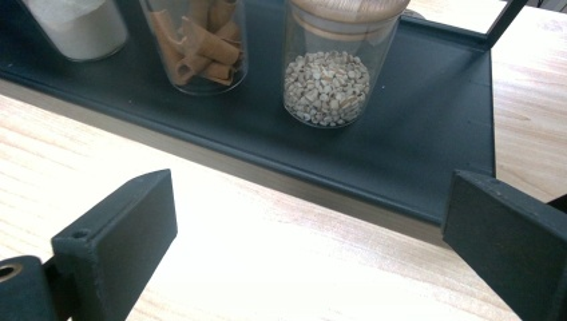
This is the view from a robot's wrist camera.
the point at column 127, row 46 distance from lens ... 9.7 inches
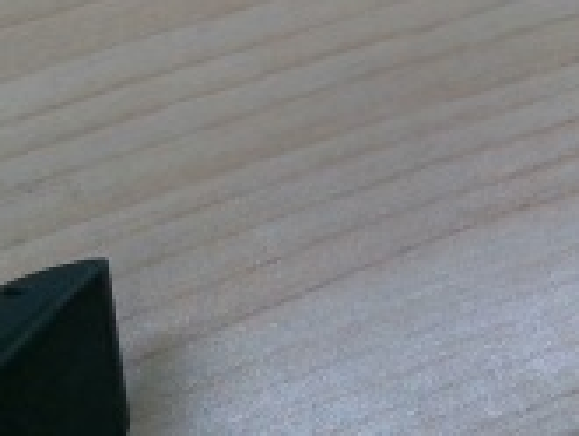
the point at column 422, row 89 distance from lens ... 4.7 inches
